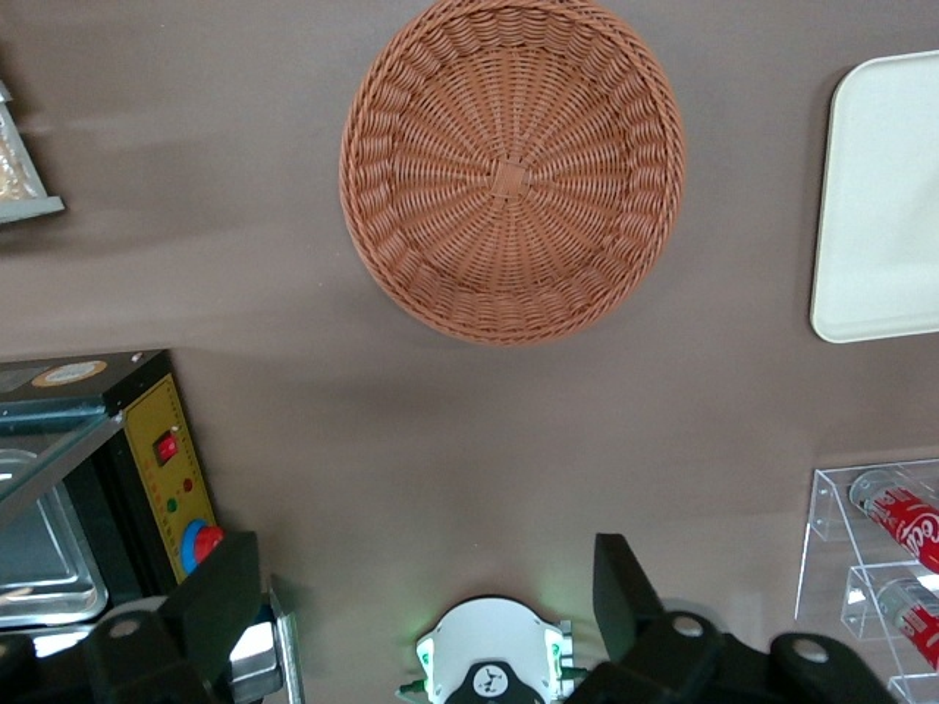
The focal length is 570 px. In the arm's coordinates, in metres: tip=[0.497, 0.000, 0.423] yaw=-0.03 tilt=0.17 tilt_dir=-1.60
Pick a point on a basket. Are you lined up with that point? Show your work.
Basket: at (511, 167)
Going straight down, the gripper lands at: (457, 273)
Error right in the image ~ 0.051 m
Error up in the image ~ 0.097 m
Image right, in the arm's axes = (cos(yaw), sin(yaw)) = (cos(-0.03), sin(-0.03)) = (1.000, -0.030)
Image up, in the arm's axes = (-sin(yaw), cos(yaw)) = (0.030, 1.000)
Move = error right * image right + error up * image up = 0.051 * (1.000, -0.030) + 0.097 * (0.030, 1.000) = (0.054, 0.095) m
New position = tip + move = (0.497, 0.000) + (0.054, 0.095) = (0.551, 0.095) m
Length of the move = sqrt(0.054**2 + 0.095**2) = 0.109 m
Lined up (within 0.02 m)? 0.109 >= 0.02, so no
